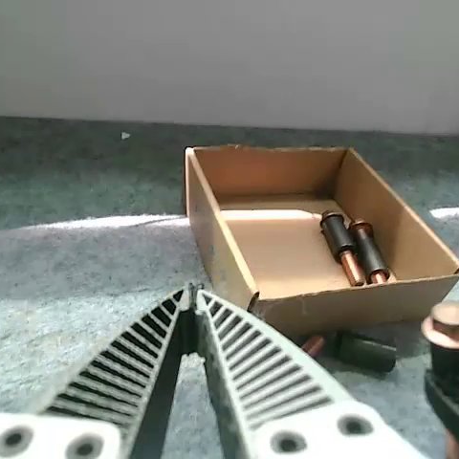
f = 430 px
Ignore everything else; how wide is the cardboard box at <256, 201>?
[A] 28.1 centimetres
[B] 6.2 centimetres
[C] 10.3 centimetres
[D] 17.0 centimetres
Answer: [D]
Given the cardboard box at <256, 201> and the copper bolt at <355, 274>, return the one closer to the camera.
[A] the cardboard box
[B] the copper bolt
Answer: [B]
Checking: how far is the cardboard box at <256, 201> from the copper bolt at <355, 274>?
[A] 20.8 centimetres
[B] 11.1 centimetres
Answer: [B]
